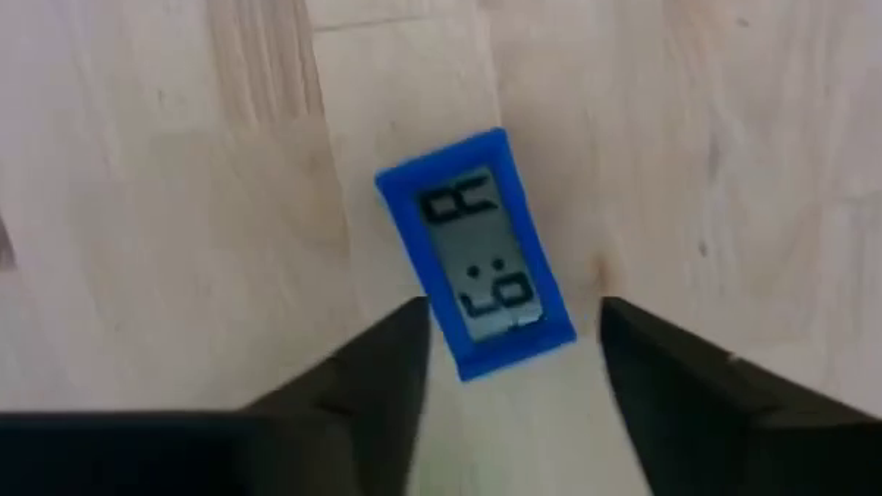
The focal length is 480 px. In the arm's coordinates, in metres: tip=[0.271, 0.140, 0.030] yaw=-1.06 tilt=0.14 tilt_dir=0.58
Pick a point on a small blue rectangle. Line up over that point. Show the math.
Small blue rectangle: pixel (455, 195)
Going straight down, the gripper lands at: (510, 293)
Offset right in the picture ~ -0.014 m
Offset up in the picture ~ 0.025 m
Picture right, in the arm's axes = (cos(yaw), sin(yaw)) = (cos(-1.06), sin(-1.06)) = (0.489, -0.872)
Picture up, in the arm's axes = (-sin(yaw), cos(yaw)) = (0.872, 0.489)
Move = offset right * picture right + offset up * picture up = -0.014 * (0.489, -0.872) + 0.025 * (0.872, 0.489) = (0.015, 0.024) m
New position = tip + move = (0.271, 0.140) + (0.015, 0.024) = (0.286, 0.164) m
Length of the move = sqrt(0.015**2 + 0.024**2) = 0.028 m
Lined up already (within 0.02 m)? 0.028 >= 0.02, so no
